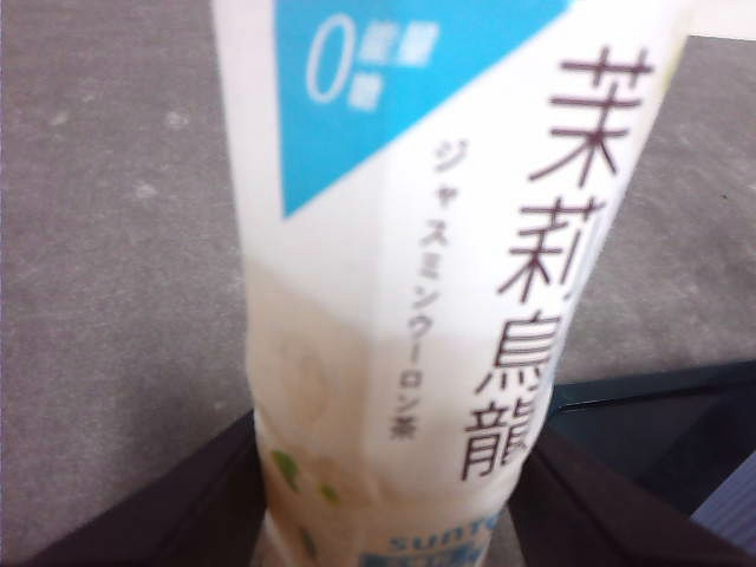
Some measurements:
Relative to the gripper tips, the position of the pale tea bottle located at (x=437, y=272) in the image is higher.
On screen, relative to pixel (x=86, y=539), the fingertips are higher.
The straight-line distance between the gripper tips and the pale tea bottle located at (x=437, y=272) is 6.5 centimetres.
